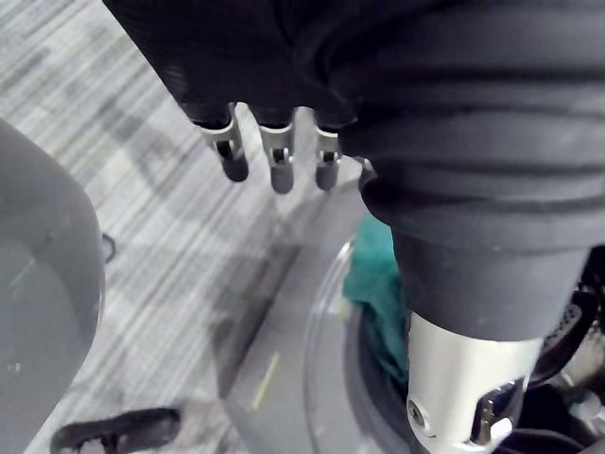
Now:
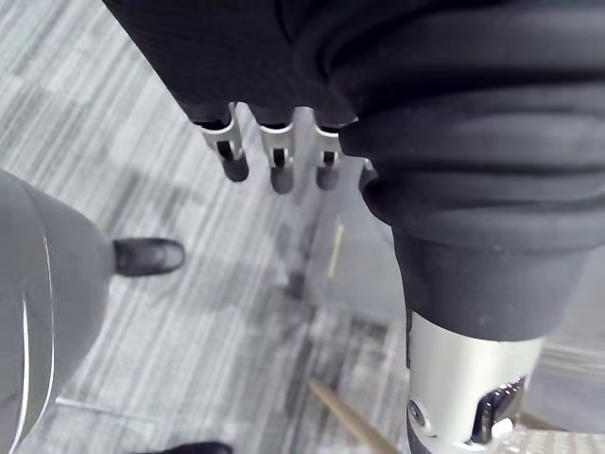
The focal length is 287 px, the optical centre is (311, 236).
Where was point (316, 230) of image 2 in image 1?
[259, 323]
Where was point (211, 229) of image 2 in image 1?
[146, 313]
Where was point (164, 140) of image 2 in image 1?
[118, 212]
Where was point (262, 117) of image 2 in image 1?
on the gripper
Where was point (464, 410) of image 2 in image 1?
on the gripper
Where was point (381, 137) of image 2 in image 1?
on the gripper
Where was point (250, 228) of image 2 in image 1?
[189, 315]
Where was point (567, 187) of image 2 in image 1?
on the gripper
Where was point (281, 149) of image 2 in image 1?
on the gripper
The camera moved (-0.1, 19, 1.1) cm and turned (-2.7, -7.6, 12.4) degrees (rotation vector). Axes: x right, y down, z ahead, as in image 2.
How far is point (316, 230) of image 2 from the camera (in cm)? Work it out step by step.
Same point in image 1: (259, 323)
Lens distortion: small
Corrected for the turn = (259, 323) rotated by (2.7, 7.6, -12.4) degrees = (316, 312)
Parallax in y = 312 - 230 = 82 px
Pixels from centre = 312 - 236 = 76 px
Depth = (focal length × move down - pixels from centre × move ahead) / parallax = (287 × 19 - 76 × 1.1) / 82 = (5453 - 83.6) / 82 = 5369.4 / 82 = 65.5 cm
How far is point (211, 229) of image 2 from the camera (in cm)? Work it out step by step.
Same point in image 1: (146, 313)
Lens distortion: small
Corrected for the turn = (146, 313) rotated by (2.7, 7.6, -12.4) degrees = (212, 322)
Parallax in y = 322 - 229 = 93 px
Pixels from centre = 322 - 236 = 86 px
Depth = (focal length × move down - pixels from centre × move ahead) / parallax = (287 × 19 - 86 × 1.1) / 93 = (5453 - 94.6) / 93 = 5358.4 / 93 = 57.6 cm
